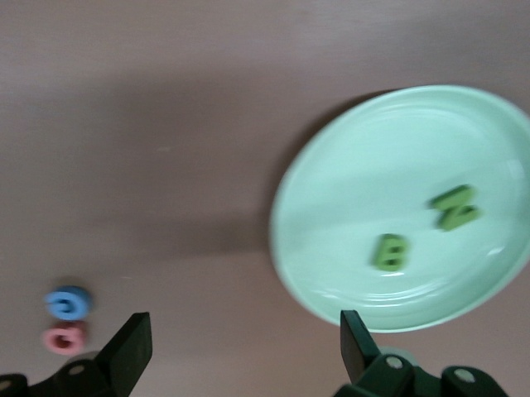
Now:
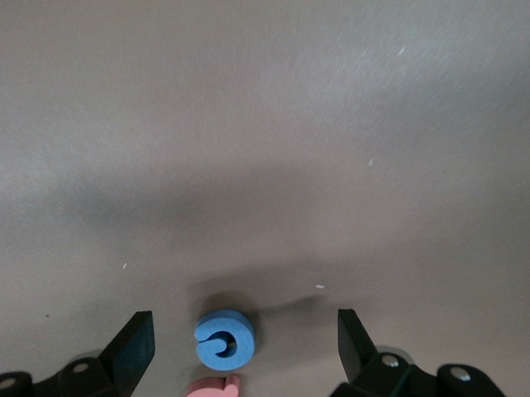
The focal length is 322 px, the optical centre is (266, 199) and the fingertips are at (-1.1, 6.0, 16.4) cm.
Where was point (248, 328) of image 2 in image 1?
[80, 298]
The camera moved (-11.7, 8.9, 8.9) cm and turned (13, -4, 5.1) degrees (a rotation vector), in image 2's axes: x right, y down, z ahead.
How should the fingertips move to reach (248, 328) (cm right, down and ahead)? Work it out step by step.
Match in image 1: (80, 298)
Lens distortion: small
Without the rotation = (80, 298) rotated by (-13, 4, -5.1) degrees = (104, 397)
Parallax in x = 104 − 248 = -144 px
Pixels from centre = 104 − 266 = -162 px
Depth = (focal length × move right − pixels from centre × move ahead) / parallax = (322 × (-11.7) − (-162) × 8.9) / (-144) = (-3767.4 − (-1441.8)) / (-144) = -2325.6 / (-144) = 16.1 cm
Right of the camera = (x − centre x) × depth / focal length = (248 − 266) × 16.1 / 322 = -0.9 cm
Down from the camera = (y − centre y) × depth / focal length = (328 − 199) × 16.1 / 322 = 6.5 cm
Offset = (right, down, depth) − fingertips = (-0.9, 6.5, 16.1) − (-1.1, 6.0, 16.4) = (0.2, 0.5, -0.3) cm
Would closing now pinch that exact spot? yes
